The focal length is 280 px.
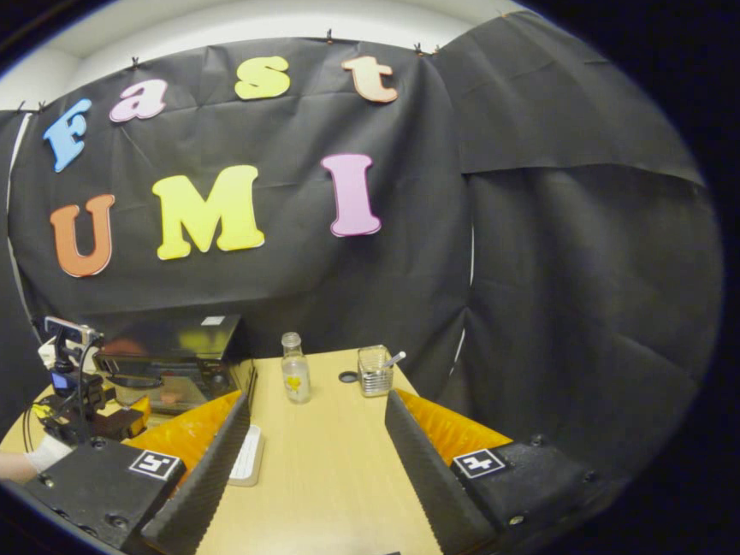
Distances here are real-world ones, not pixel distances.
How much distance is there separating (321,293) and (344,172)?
0.447 m

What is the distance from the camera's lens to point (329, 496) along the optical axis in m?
0.297

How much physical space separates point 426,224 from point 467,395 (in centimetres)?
77.7

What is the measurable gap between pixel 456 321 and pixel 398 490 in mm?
788

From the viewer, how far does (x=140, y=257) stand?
64.8cm

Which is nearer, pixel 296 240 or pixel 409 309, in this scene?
pixel 296 240

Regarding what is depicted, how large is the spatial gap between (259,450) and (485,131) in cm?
115.7

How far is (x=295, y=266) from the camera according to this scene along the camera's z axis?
82.1 centimetres

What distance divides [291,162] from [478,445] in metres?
0.884

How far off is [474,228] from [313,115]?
70.3cm

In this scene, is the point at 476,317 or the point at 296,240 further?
the point at 476,317

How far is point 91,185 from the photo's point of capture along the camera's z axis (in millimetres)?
509

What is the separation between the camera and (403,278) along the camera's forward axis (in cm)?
93.3

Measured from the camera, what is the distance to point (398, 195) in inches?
34.77

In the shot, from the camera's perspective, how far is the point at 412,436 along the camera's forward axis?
0.326 feet

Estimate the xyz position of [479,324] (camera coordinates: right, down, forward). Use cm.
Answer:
(41.4, 18.8, 95.5)

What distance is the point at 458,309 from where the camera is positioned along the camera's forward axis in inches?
40.04

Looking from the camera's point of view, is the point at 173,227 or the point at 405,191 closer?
the point at 173,227

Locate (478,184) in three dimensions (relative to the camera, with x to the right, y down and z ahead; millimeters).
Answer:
(398, -368, 870)

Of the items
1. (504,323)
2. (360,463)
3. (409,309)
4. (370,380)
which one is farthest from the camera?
(409,309)

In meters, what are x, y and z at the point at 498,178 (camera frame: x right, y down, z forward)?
(0.437, -0.364, 0.780)

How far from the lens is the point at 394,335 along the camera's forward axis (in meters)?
0.965

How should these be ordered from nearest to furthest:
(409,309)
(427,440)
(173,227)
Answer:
1. (427,440)
2. (173,227)
3. (409,309)
